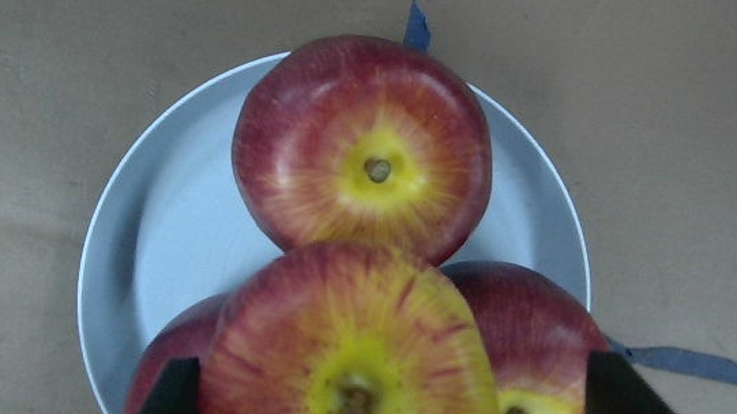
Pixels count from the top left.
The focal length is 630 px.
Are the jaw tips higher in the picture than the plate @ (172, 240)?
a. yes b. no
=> b.
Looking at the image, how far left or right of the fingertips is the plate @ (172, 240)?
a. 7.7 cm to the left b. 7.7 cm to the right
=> a.
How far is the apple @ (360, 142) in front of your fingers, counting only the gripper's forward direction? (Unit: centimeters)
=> 1.6 cm
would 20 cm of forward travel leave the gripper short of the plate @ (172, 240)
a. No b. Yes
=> a.
